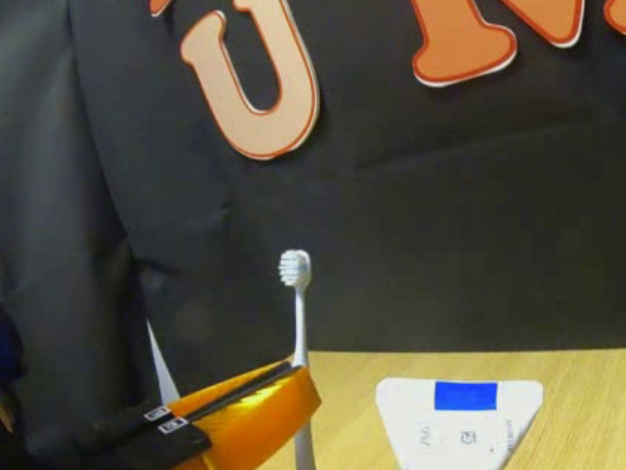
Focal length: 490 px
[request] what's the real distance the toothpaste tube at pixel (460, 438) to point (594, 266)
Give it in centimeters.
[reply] 44.7 centimetres
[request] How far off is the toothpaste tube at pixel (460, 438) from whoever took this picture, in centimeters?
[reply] 12.0 centimetres
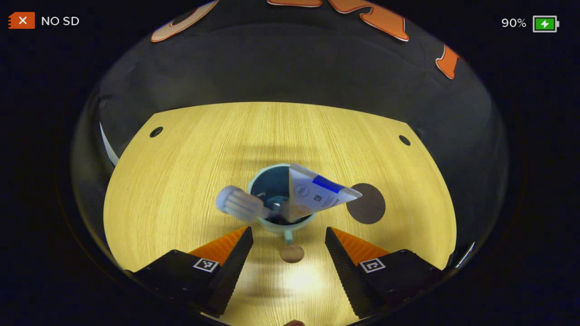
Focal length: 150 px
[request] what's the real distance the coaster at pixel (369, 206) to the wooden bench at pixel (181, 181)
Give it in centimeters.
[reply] 40.4 centimetres
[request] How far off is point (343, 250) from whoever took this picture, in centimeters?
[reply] 9.3 centimetres
